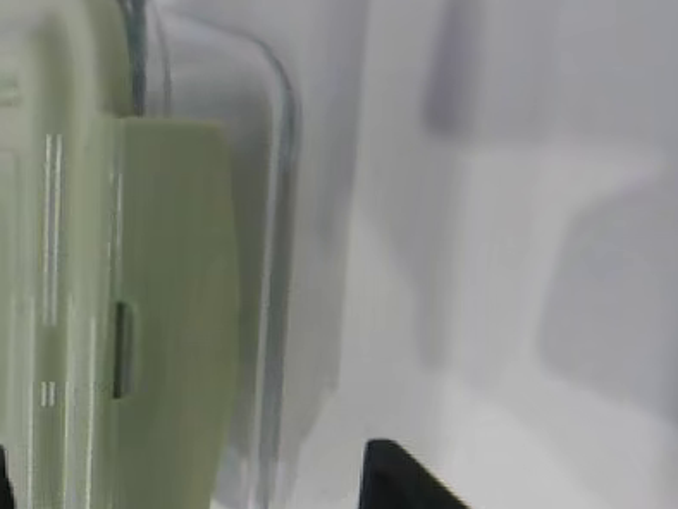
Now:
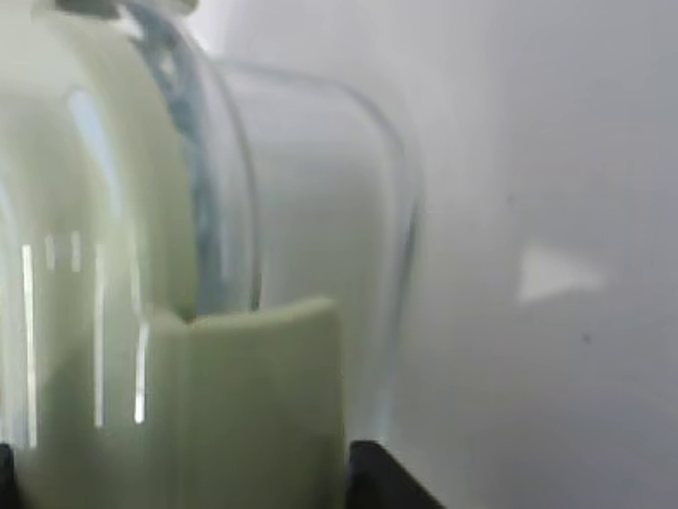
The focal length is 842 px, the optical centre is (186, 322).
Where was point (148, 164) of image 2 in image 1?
[116, 44]
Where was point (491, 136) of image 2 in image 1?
[321, 65]
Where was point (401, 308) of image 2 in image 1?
[273, 189]
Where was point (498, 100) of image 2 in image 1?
[324, 42]
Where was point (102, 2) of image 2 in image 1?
out of view
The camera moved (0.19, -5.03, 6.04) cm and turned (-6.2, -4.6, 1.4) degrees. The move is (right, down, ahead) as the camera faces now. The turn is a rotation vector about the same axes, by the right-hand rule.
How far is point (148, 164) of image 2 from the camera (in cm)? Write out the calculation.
In image 1: (116, 44)
Lens distortion: small
Without the rotation = (116, 44) rotated by (6.2, 4.6, -1.4) degrees = (174, -59)
Parallax in y = -59 − 164 = -223 px
Pixels from centre = -59 − 322 = -381 px
Depth = (focal length × move down − pixels from centre × move ahead) ÷ parallax = (842 × (-5.03) − (-381) × 6.04) ÷ (-223) = (-4235.26 − (-2301.24)) ÷ (-223) = -1934.02 ÷ (-223) = 8.7 cm
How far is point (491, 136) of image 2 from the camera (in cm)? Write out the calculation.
In image 1: (321, 65)
Lens distortion: small
Without the rotation = (321, 65) rotated by (6.2, 4.6, -1.4) degrees = (391, -48)
Parallax in y = -48 − 136 = -184 px
Pixels from centre = -48 − 322 = -370 px
Depth = (focal length × move down − pixels from centre × move ahead) ÷ parallax = (842 × (-5.03) − (-370) × 6.04) ÷ (-184) = (-4235.26 − (-2234.8)) ÷ (-184) = -2000.46 ÷ (-184) = 10.9 cm
